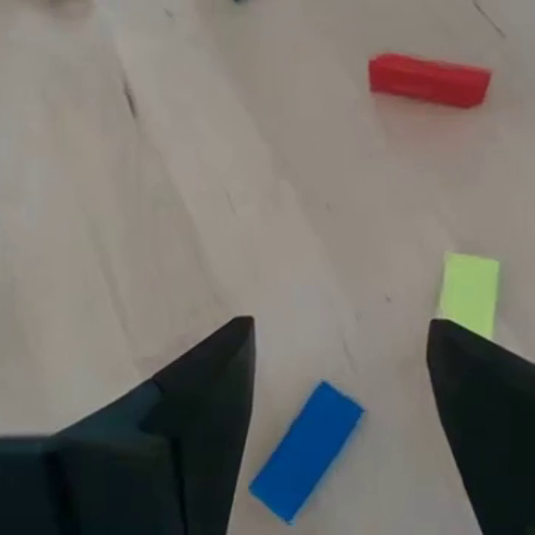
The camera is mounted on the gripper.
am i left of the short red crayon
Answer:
yes
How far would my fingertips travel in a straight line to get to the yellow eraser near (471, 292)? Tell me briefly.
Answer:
About 95mm.
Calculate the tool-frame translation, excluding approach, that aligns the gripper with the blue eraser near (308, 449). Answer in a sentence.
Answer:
It's 6mm left and 75mm down.
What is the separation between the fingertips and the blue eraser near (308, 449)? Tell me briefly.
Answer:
92mm from the fingertips.
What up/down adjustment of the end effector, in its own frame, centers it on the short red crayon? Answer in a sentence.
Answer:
Offset is 57mm up.
